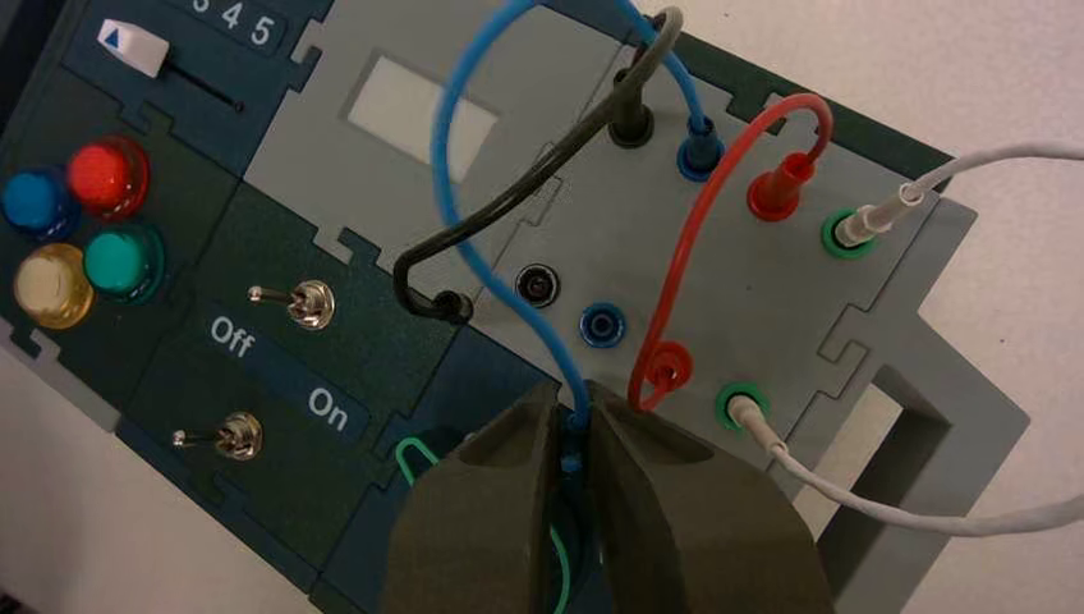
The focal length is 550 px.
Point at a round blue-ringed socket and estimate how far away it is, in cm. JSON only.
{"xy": [603, 324], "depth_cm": 16.3}
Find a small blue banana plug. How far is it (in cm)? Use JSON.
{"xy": [572, 448], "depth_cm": 12.9}
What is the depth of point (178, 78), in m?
0.20
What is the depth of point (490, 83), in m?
0.18
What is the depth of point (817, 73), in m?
0.24
